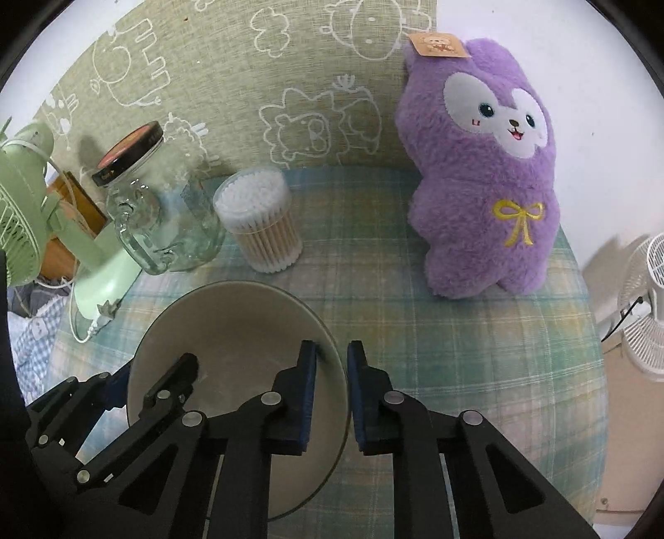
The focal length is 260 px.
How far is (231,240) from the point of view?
0.802 feet

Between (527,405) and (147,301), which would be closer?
(527,405)

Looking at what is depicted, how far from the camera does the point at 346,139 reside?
0.781 ft

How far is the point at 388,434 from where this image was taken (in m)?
0.066

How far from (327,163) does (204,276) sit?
0.589 ft

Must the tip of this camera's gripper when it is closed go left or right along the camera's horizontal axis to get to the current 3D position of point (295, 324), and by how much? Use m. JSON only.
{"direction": "left", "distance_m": 0.018}

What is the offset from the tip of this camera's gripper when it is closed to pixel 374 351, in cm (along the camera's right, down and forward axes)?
(3.0, 1.0, 4.3)

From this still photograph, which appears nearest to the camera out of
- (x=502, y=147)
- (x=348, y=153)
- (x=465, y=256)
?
(x=502, y=147)

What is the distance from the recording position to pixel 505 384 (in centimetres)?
14.3

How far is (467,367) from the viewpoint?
15.6 cm

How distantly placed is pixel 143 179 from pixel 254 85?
0.456 feet

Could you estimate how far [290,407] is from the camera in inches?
3.02

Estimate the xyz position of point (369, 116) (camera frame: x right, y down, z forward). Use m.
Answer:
(0.039, -0.166, 0.210)

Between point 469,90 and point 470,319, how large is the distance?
165mm

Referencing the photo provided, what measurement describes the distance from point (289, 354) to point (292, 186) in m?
0.198

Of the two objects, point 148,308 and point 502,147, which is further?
point 148,308

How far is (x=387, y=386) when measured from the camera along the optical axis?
8.7 centimetres

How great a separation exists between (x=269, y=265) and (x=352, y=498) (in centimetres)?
18.8

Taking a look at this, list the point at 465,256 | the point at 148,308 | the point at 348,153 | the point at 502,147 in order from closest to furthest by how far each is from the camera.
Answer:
the point at 502,147, the point at 465,256, the point at 148,308, the point at 348,153

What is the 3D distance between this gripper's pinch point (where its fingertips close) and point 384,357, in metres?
0.056

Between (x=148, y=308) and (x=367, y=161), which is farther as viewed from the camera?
(x=367, y=161)

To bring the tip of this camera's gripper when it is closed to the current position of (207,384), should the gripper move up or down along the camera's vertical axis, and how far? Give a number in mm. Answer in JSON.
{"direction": "down", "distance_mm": 30}

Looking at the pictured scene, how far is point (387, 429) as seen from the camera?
0.068 meters

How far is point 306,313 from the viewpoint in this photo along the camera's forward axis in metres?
0.118

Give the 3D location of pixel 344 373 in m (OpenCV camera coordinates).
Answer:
(0.006, 0.037, 0.101)

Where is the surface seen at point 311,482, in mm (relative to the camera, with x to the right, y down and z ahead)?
(-8, 87, 88)

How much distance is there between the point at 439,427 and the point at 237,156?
1.020 feet
